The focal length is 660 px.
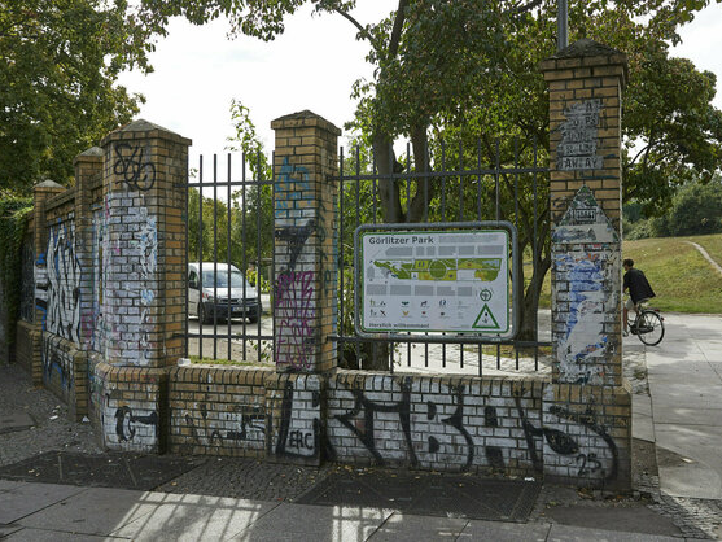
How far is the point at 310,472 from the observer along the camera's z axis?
5.36 m

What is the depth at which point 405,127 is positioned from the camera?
28.8 ft

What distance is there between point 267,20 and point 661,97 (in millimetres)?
7887

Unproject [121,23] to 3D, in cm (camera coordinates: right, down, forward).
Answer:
(-386, -400, 1096)

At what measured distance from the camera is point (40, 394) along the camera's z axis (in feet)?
30.5

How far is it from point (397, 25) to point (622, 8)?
3.84 meters

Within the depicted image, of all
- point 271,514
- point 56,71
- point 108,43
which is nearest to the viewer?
point 271,514

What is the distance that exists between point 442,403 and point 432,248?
124 cm

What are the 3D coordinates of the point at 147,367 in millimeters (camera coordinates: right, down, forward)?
(-1924, 874, 6106)

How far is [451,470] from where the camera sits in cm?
516

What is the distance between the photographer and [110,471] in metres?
5.58

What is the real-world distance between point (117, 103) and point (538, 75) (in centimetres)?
1795

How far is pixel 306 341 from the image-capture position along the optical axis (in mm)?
5583

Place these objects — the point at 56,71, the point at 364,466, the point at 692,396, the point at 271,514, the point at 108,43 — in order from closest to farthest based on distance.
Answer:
the point at 271,514 → the point at 364,466 → the point at 692,396 → the point at 108,43 → the point at 56,71

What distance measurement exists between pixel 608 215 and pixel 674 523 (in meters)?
2.11

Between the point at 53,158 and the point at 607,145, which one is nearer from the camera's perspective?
the point at 607,145

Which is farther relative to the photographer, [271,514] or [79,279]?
[79,279]

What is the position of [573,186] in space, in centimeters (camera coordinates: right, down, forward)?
(158, -63, 478)

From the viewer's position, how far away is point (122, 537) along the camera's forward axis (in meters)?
4.22

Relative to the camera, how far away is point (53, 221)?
31.4 ft

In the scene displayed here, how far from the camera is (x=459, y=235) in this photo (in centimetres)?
516

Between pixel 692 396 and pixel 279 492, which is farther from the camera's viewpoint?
pixel 692 396

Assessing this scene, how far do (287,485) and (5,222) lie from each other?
972cm
